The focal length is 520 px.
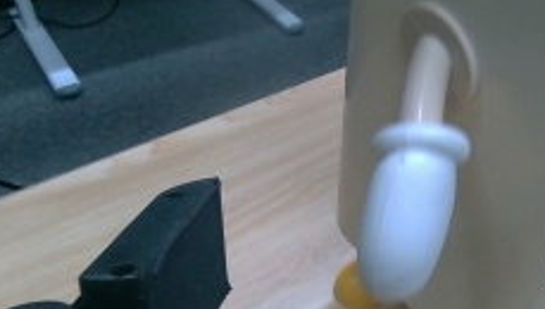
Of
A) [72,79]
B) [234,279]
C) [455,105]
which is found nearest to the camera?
[455,105]

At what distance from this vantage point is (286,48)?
1714 mm

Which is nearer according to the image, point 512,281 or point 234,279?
point 512,281

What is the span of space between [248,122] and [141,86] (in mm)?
1126

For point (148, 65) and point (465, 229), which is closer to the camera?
point (465, 229)

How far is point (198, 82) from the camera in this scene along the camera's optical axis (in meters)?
1.570

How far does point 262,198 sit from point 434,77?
0.873ft

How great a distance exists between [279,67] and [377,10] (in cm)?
145.3

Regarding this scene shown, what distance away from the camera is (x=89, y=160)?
4.332 ft

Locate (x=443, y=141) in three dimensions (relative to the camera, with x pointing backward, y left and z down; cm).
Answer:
(-14.9, -5.1, -0.4)

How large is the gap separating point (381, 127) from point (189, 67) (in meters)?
1.452

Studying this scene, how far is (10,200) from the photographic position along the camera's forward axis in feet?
1.346

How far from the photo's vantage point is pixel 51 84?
1.507 m

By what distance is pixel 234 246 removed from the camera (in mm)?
383

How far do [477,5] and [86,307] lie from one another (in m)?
0.139

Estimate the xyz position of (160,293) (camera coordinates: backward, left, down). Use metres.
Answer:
(-0.073, 0.015, 0.019)

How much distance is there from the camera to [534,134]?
0.525 ft

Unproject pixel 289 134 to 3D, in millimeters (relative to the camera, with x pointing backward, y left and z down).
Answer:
(-473, -16, -18)

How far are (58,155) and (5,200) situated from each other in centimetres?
97.6

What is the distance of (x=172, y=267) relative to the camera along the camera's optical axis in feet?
0.252

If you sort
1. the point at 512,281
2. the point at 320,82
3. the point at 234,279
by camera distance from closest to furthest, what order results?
1. the point at 512,281
2. the point at 234,279
3. the point at 320,82

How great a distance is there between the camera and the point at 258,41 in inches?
68.50

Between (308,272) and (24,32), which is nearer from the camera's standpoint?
(308,272)
